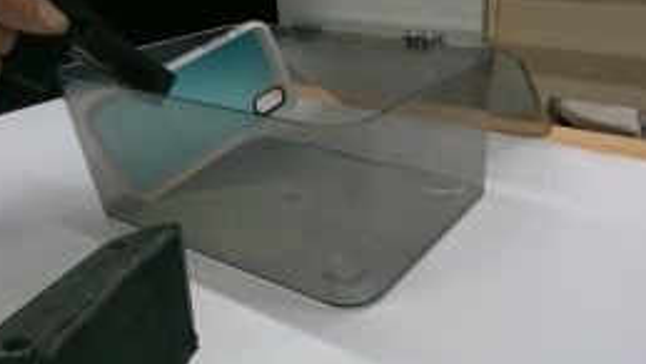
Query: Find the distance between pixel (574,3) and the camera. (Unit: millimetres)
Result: about 1300 millimetres
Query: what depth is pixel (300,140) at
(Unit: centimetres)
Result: about 23.8 centimetres
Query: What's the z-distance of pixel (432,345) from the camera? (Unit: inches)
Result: about 9.5 inches
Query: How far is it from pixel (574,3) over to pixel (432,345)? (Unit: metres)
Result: about 1.313 metres
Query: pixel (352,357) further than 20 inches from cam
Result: no
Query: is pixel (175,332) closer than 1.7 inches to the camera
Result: no
